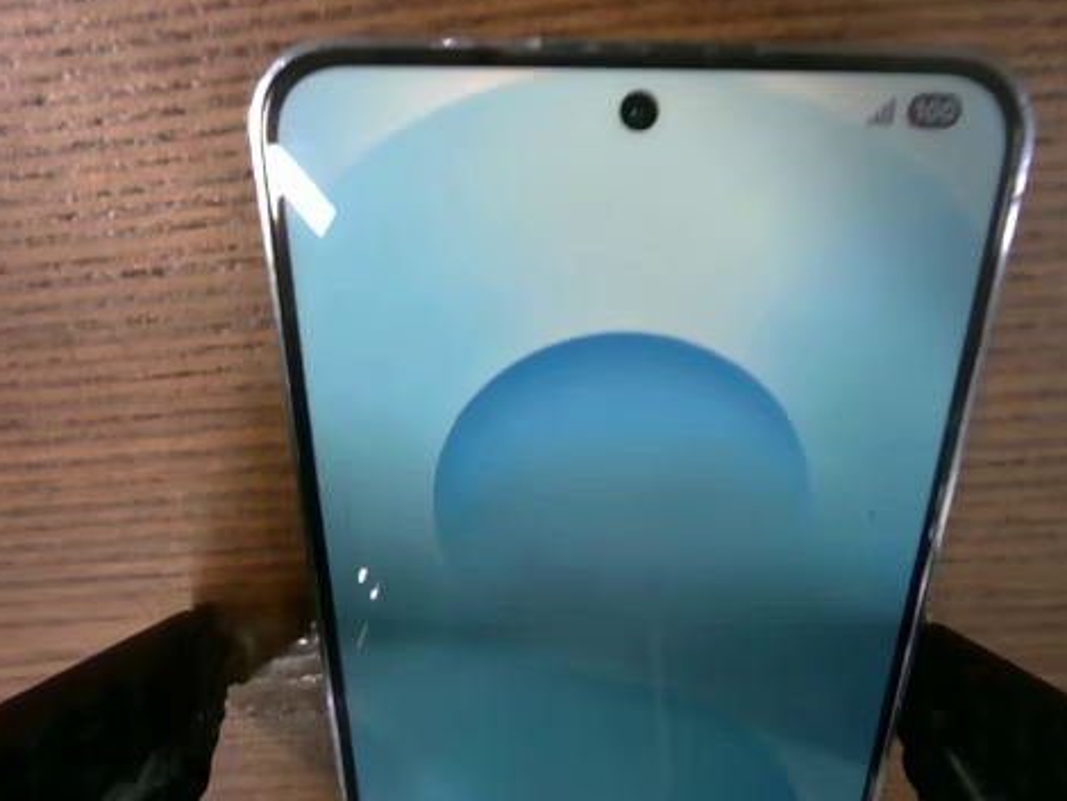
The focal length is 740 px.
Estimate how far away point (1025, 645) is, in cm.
9.9
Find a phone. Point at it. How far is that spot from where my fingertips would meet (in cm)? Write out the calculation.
Where the fingertips would meet: at (563, 655), depth ≈ 9.5 cm
Phone: at (639, 253), depth ≈ 7.1 cm
Ahead = object depth − fingertip depth = 7.1 − 9.5 = -2.4 cm
Right of the fingertips ≈ 0.8 cm
Down from the fingertips ≈ -4.7 cm
Total distance = √(ahead² + right² + down²) = √((-2.4)² + 0.8² + (-4.7)²) = 5.3 cm
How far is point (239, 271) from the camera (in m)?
0.080
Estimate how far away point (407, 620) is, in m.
0.086
